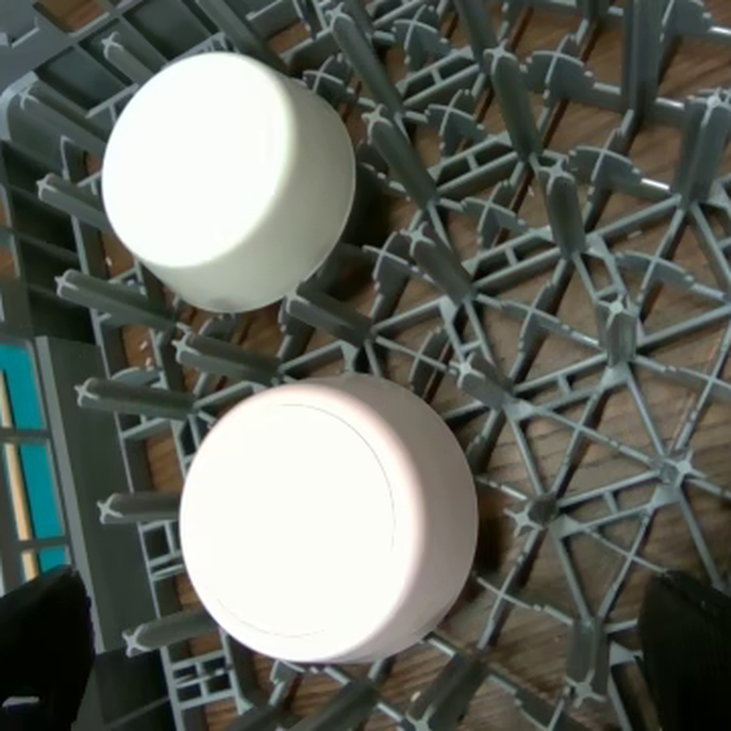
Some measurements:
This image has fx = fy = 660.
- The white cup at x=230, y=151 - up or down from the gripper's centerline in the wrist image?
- up
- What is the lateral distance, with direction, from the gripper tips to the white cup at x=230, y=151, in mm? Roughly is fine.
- 56mm left
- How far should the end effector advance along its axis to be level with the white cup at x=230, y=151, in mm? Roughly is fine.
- 207mm
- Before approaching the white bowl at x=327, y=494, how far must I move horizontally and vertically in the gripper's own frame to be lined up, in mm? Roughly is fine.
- 14mm left / 65mm down
